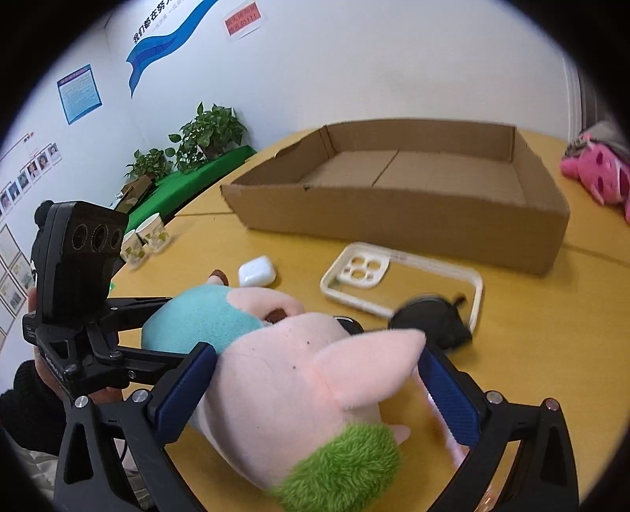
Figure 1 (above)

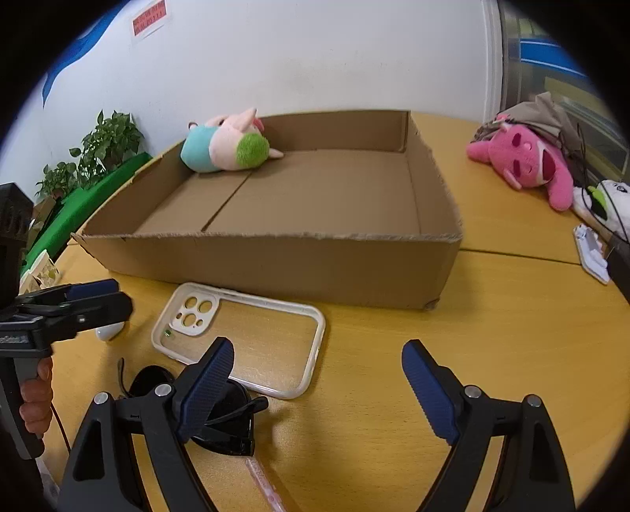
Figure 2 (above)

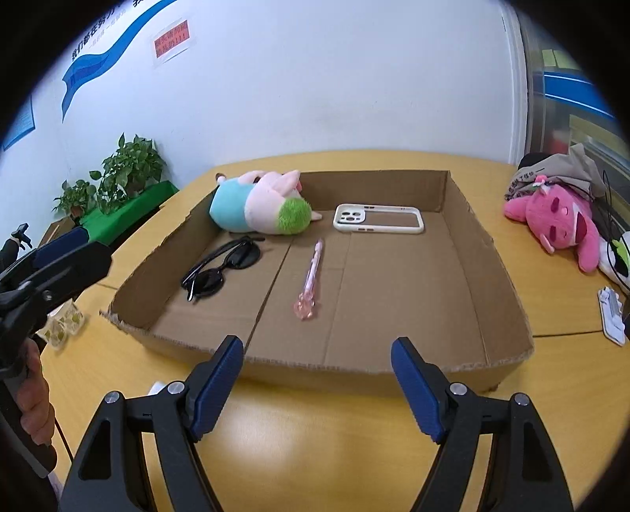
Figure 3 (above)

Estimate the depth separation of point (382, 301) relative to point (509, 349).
Point (382, 301) is 12.0 centimetres farther back.
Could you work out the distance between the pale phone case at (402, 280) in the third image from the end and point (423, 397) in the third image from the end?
About 10.4 centimetres apart.
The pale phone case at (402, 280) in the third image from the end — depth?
Around 20.3 centimetres.
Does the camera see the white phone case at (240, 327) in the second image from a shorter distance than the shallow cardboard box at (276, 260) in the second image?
No
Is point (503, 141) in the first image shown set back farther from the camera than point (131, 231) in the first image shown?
No
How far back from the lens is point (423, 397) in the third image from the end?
Point (423, 397) in the third image from the end sits about 12.9 centimetres away.
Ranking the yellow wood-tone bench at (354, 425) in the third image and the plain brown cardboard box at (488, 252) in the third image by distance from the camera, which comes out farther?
The plain brown cardboard box, by depth.
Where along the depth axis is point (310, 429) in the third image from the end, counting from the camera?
Depth: 7.5 centimetres.
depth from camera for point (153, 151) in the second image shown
Approximately 96.3 centimetres.
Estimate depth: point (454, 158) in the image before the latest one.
Depth: 37.8 centimetres.
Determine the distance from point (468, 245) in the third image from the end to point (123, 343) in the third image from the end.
About 44.4 centimetres.
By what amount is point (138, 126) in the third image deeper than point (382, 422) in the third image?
Looks like 68.5 centimetres.
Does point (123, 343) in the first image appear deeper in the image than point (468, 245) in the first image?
Yes
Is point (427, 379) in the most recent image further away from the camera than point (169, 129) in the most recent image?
No
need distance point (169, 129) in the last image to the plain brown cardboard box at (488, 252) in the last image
My estimate is 131.6 centimetres.
